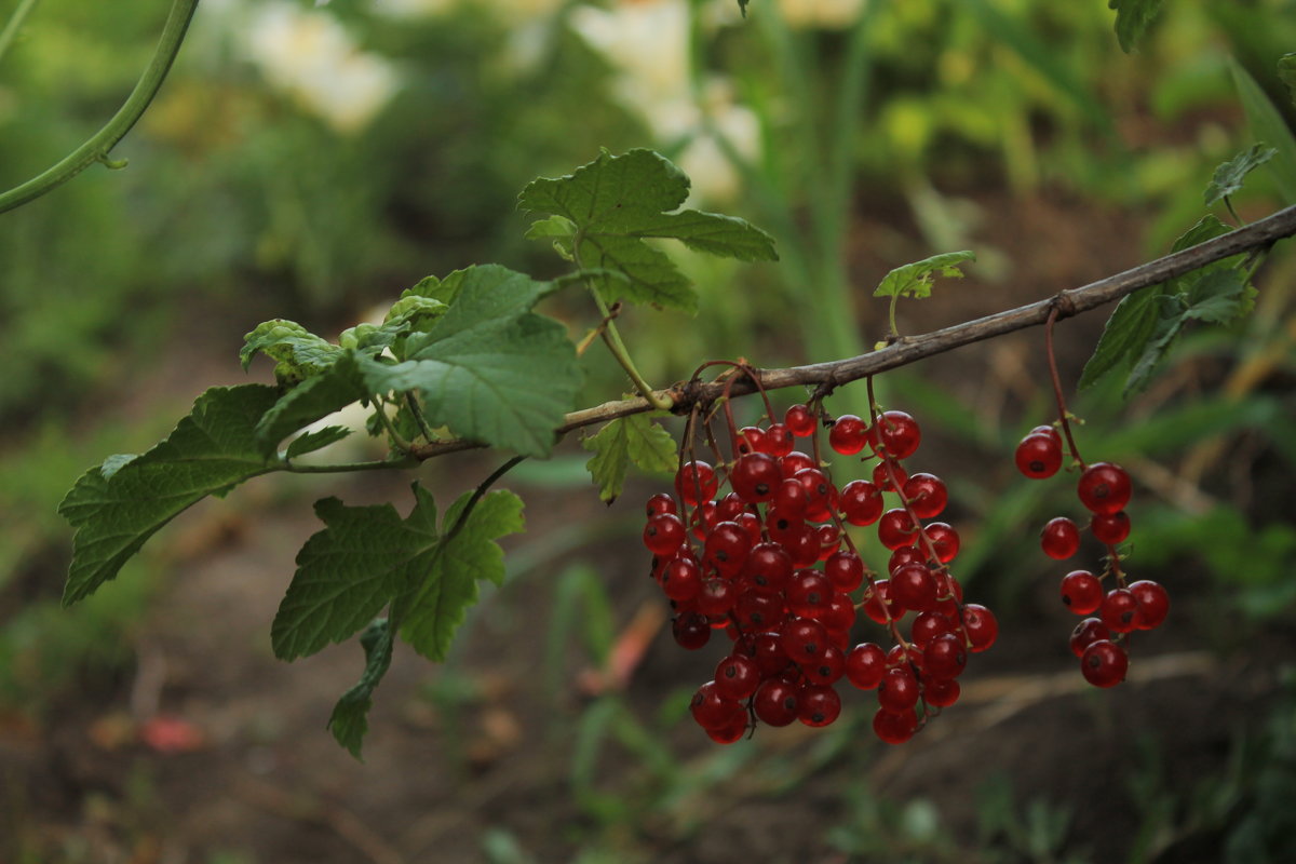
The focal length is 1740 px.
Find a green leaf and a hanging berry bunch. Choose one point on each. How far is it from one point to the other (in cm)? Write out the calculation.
Green leaf: at (635, 218), depth ≈ 31.5 cm
Hanging berry bunch: at (811, 571), depth ≈ 30.3 cm
Difference across the image ≈ 7.0 cm
Depth difference = 31.5 - 30.3 = 1.2 cm
Straight-line distance = √(difference across the image² + depth difference²) = √(7.0² + 1.2²) = 7.1 cm
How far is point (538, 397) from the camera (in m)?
0.276
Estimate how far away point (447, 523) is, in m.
0.325
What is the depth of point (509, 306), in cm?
29.0
